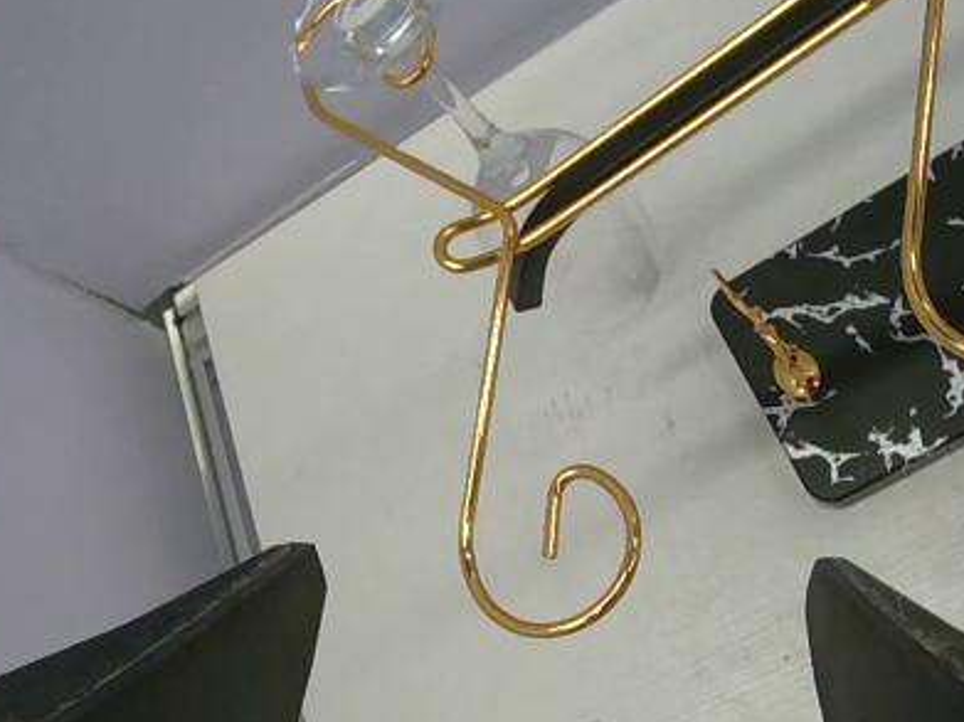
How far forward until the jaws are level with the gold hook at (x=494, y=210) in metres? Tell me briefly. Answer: 0.180 metres along the approach axis.
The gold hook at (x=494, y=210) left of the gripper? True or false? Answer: True
